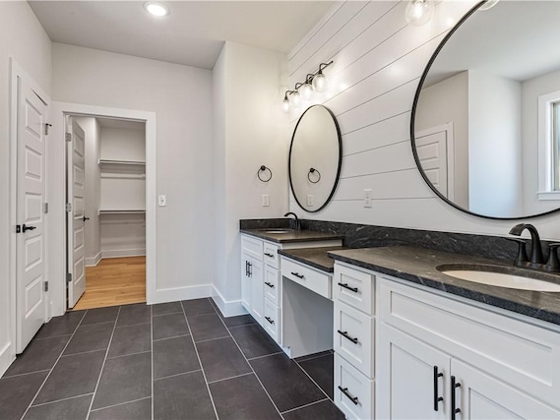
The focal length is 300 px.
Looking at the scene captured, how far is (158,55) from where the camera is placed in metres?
3.22

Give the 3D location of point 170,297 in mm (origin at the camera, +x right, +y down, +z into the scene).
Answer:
(-1186, 956, 3326)

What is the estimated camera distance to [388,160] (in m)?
1.84

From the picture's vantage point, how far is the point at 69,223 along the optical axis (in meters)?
3.08

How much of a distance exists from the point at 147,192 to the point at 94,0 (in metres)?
1.69

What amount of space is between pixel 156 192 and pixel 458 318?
309 centimetres

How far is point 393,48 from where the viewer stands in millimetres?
1795

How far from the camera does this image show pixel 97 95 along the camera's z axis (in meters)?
3.13

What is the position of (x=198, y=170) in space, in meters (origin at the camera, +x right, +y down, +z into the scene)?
(-0.93, -0.45, 3.47)

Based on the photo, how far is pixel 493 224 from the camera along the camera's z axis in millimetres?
1287

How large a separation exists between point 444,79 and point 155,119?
2847 mm

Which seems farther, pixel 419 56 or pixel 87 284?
pixel 87 284

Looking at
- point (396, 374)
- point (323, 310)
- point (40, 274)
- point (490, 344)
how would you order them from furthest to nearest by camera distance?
point (40, 274)
point (323, 310)
point (396, 374)
point (490, 344)

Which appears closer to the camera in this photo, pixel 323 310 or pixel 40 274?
pixel 323 310

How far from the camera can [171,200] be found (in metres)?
3.36

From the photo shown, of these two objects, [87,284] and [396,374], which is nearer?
[396,374]

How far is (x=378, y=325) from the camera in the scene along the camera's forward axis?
1201mm

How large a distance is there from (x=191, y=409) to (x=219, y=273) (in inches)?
64.3

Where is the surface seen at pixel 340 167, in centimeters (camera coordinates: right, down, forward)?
(47, -33, 233)

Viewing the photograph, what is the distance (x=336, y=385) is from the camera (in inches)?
58.1

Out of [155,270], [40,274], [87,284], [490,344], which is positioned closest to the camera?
[490,344]

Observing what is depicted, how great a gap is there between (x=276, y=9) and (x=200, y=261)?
2593mm

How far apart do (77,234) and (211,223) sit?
4.65 ft
